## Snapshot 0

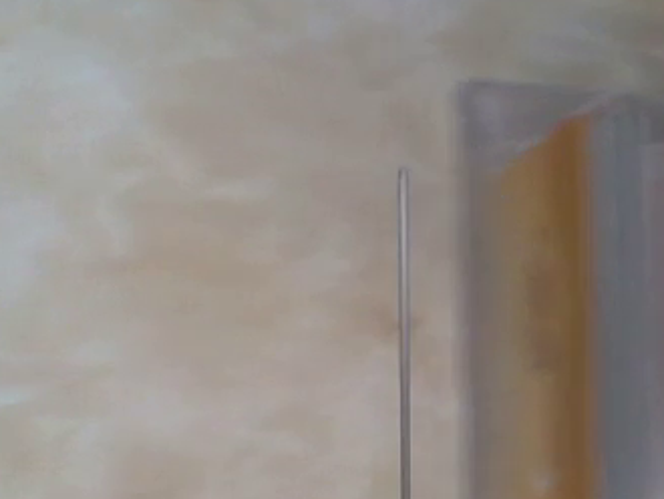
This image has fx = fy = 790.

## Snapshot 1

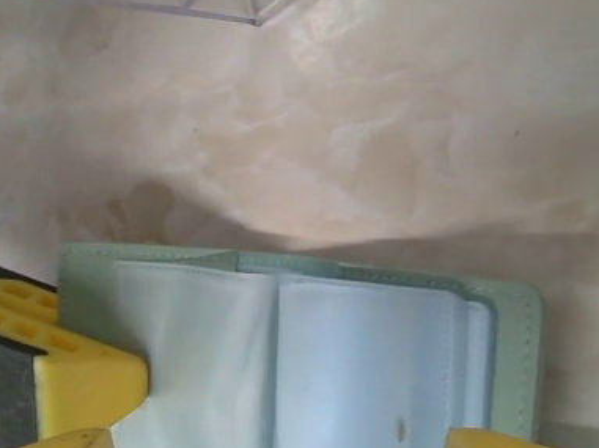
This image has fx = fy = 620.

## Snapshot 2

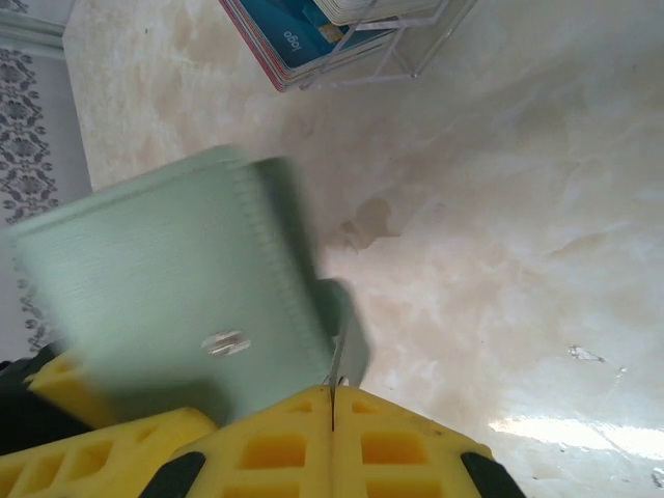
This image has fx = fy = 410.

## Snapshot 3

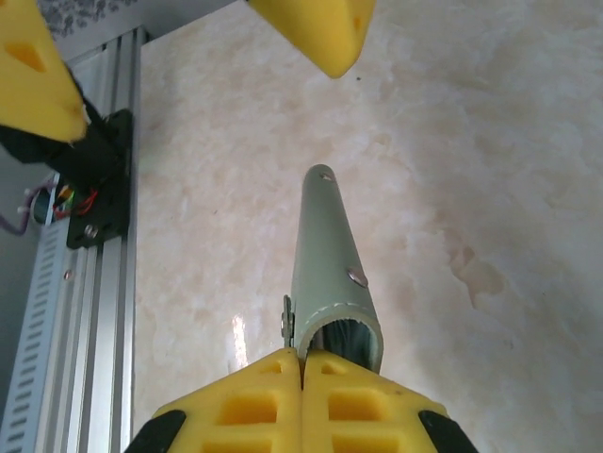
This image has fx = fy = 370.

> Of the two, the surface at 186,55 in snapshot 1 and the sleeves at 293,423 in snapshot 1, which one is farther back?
surface at 186,55 in snapshot 1
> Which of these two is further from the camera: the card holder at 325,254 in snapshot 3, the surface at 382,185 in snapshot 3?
surface at 382,185 in snapshot 3
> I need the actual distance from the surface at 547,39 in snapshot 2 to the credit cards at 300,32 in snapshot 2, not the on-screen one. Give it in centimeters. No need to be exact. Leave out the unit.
10
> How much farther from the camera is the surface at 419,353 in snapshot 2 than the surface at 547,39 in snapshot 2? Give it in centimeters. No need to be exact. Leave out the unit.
7
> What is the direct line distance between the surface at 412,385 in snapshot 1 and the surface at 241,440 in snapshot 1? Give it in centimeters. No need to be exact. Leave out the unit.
6
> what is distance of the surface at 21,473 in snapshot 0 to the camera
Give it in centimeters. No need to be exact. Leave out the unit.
22
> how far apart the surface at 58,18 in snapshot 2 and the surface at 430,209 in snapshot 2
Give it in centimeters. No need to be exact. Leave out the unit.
72
